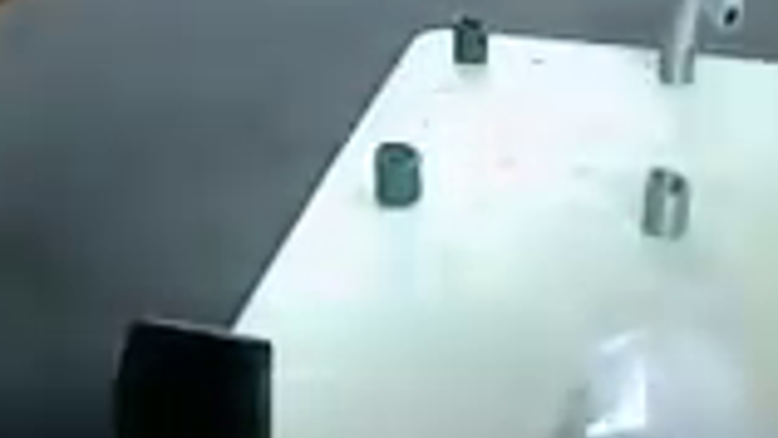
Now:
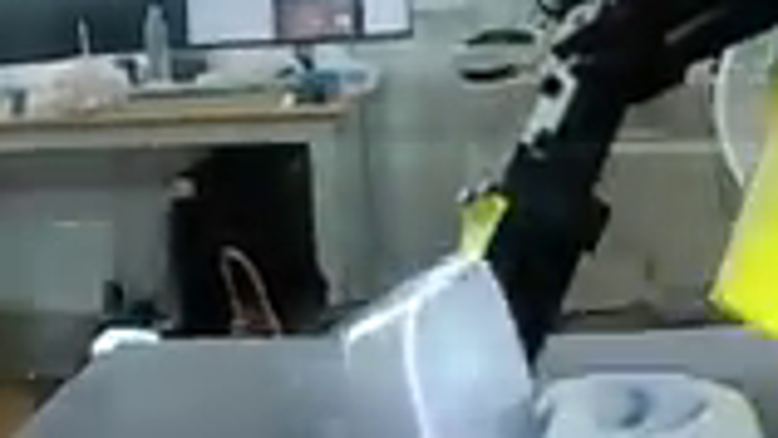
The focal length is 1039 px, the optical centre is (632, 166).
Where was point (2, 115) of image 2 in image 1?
out of view
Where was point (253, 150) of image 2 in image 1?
out of view
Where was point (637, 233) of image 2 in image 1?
out of view
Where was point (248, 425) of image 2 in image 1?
out of view
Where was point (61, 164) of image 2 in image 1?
out of view
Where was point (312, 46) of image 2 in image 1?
out of view
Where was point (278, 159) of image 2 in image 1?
out of view
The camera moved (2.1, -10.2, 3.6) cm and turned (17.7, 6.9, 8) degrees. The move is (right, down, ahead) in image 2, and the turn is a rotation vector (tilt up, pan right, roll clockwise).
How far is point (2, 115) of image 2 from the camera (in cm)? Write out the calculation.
Match in image 1: out of view, so can't triangulate
Depth ≈ 198.0 cm
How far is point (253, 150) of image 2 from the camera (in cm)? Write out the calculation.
Match in image 1: out of view, so can't triangulate
Depth ≈ 206.1 cm
